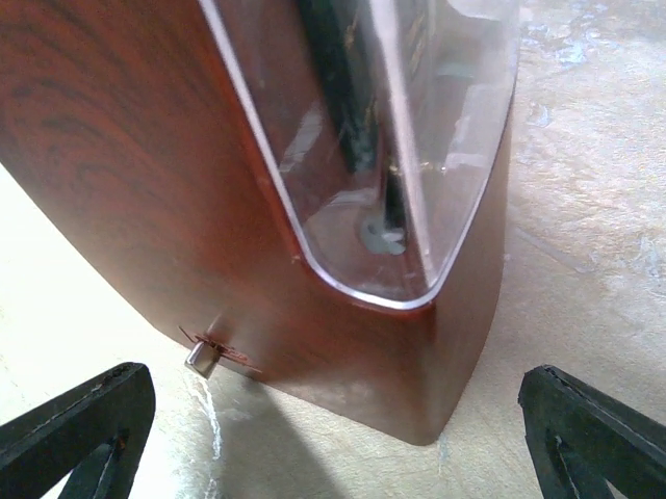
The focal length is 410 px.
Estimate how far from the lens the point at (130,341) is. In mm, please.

134

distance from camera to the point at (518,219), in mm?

138

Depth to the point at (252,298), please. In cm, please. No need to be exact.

7

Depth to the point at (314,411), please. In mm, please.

114

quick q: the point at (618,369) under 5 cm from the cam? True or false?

false

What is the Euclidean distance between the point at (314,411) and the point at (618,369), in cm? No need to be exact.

8

